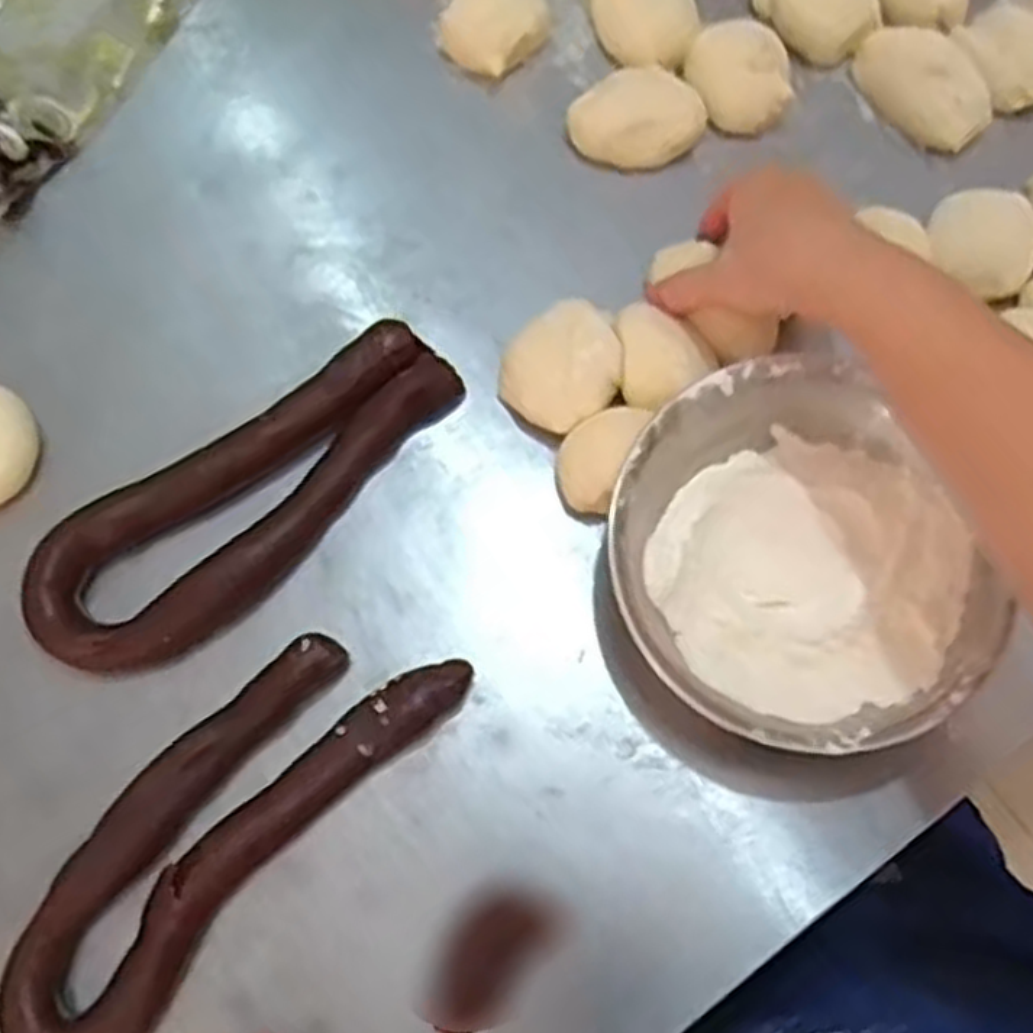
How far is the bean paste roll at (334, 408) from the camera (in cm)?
54.5
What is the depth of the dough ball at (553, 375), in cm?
57.1
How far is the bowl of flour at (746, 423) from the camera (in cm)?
53.0
